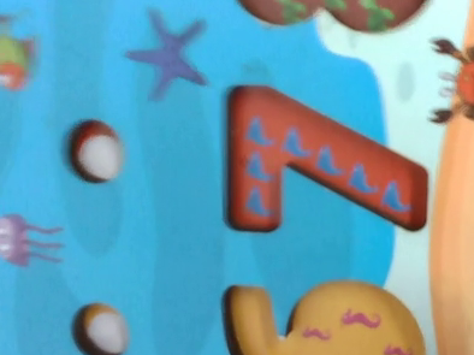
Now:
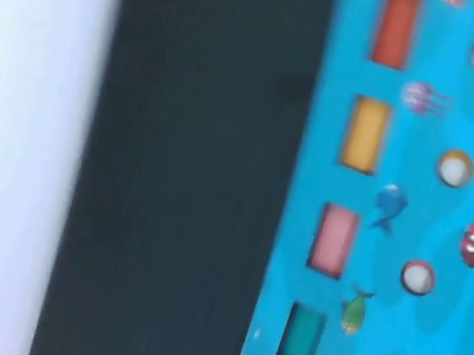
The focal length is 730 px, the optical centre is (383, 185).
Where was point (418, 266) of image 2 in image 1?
out of view
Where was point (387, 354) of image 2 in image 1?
out of view
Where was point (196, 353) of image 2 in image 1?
out of view
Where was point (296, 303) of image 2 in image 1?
out of view
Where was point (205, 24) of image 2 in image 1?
out of view
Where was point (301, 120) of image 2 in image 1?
out of view
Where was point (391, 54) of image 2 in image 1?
out of view
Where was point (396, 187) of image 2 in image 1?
out of view
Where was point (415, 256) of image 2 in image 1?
out of view
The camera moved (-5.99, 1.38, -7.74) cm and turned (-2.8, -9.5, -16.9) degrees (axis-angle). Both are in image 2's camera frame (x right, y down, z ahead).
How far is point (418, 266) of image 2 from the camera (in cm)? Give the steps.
In image 1: out of view, so can't triangulate
Depth by eye ≈ 24.3 cm
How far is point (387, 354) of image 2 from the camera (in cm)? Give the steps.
In image 1: out of view, so can't triangulate
Depth by eye ≈ 25.1 cm
